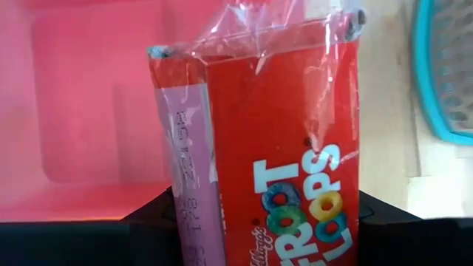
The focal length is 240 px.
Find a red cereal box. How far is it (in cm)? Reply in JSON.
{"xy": [256, 86], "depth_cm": 5.2}
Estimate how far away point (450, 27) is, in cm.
18.3
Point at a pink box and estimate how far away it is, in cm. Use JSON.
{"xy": [84, 169], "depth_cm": 23.3}
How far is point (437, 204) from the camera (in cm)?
21.5
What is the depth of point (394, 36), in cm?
21.3
